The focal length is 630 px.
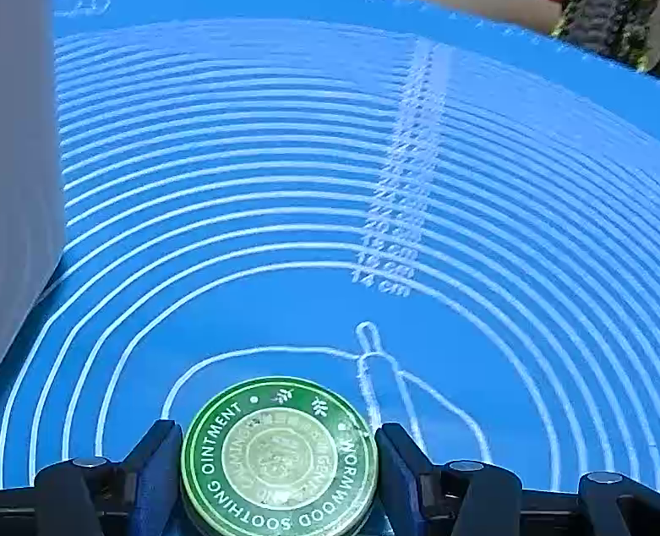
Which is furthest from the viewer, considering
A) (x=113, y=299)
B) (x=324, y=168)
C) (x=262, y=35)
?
(x=262, y=35)

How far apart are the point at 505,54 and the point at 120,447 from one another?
33.0 centimetres

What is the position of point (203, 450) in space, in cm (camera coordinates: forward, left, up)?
(13.4, 2.8, -4.0)

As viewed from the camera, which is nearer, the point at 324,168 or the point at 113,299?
the point at 113,299

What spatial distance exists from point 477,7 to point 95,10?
1.520 meters

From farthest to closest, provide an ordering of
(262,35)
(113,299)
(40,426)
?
(262,35) > (113,299) > (40,426)

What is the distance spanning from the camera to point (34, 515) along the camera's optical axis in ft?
0.262

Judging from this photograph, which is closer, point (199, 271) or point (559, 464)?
point (559, 464)

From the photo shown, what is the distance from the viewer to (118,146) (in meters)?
0.257

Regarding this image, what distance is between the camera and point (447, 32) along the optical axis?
385mm

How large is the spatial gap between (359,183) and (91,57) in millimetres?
169

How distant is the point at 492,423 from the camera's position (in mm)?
187

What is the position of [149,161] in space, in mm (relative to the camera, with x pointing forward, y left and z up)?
(253, 75, 45)

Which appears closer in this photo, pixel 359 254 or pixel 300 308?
pixel 300 308

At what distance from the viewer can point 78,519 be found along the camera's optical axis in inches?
2.97

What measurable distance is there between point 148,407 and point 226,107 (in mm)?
162

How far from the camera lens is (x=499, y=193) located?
26.8 centimetres

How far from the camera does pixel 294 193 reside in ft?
0.819

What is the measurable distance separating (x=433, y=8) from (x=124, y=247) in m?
0.303

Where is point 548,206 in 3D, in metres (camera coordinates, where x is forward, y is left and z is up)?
(0.268, -0.098, 0.028)

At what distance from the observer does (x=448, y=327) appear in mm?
211

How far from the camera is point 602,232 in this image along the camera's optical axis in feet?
0.856

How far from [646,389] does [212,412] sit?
155mm
